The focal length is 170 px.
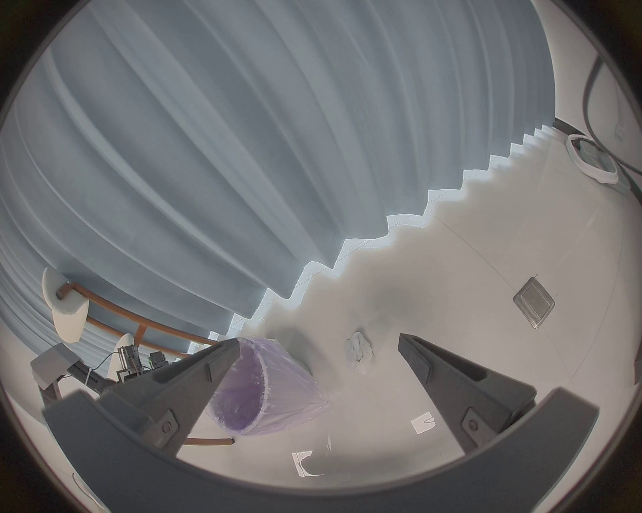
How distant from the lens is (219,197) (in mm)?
397

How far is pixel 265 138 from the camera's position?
330 millimetres

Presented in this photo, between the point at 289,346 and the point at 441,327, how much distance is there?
1.652 feet

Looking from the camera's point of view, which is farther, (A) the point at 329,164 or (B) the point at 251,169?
(A) the point at 329,164

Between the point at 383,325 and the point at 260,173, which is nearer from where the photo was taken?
the point at 260,173

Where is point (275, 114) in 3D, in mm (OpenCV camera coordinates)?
(-104, -329, 321)

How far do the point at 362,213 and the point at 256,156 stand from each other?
357mm

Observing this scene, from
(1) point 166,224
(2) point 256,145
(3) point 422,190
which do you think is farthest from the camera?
(3) point 422,190

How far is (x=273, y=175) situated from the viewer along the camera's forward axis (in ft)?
1.213

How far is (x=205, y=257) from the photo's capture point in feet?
1.667

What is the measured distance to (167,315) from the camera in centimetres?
51.0

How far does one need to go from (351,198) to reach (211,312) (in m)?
0.729

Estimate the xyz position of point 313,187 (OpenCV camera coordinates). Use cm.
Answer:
(-2.1, -20.5, 49.2)

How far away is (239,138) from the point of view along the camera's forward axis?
11.26 inches

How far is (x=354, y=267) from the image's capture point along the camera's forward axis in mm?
645

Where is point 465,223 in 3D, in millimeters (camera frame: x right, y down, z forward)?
(527, -123, 509)

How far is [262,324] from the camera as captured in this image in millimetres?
697

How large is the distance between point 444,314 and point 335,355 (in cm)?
34.6

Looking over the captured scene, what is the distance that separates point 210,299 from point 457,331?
30.74 inches

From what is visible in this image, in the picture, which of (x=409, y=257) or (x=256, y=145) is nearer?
(x=256, y=145)

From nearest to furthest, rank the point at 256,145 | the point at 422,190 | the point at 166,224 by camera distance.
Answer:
the point at 256,145
the point at 166,224
the point at 422,190

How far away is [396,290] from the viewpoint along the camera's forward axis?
52.1 cm

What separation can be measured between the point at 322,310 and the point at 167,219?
1.913 ft
